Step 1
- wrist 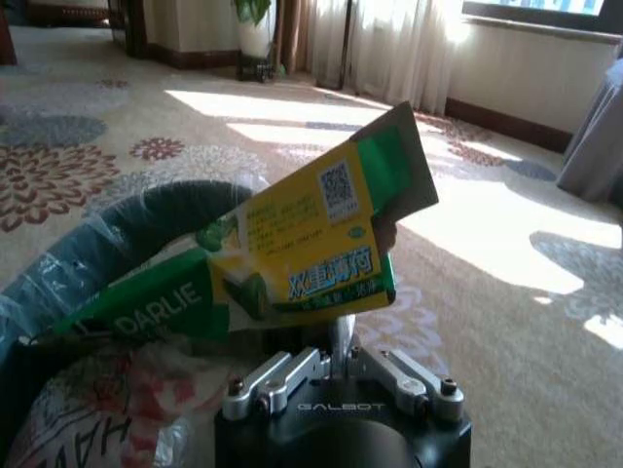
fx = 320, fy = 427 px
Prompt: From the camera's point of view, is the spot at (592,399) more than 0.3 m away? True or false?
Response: true

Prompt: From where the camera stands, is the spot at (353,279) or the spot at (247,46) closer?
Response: the spot at (353,279)

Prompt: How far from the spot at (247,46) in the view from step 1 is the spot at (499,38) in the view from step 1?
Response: 1.7 m

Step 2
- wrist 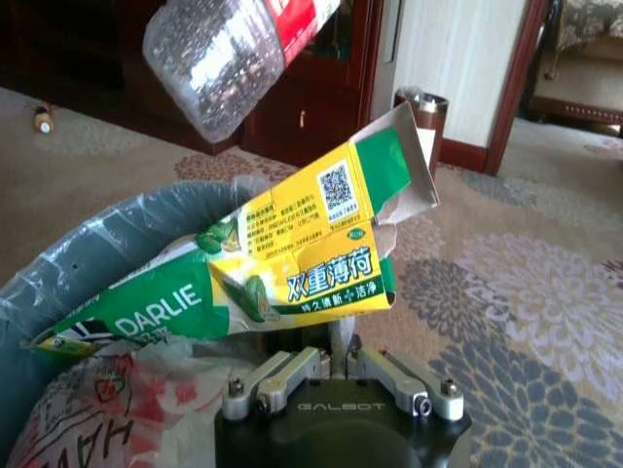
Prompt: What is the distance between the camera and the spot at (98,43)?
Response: 1.5 m

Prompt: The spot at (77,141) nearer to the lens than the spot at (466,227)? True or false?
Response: false

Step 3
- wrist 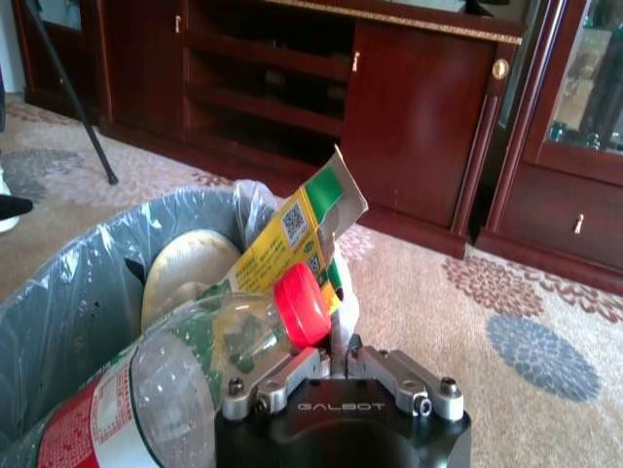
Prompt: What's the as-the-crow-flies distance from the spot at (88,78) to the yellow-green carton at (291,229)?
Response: 1.9 m

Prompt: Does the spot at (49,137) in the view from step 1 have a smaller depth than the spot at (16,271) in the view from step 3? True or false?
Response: false

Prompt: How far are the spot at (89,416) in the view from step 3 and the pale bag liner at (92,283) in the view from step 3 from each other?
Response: 0.1 m

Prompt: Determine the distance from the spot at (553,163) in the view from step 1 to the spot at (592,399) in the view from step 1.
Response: 1.5 m

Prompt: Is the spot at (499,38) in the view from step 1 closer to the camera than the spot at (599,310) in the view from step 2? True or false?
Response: false

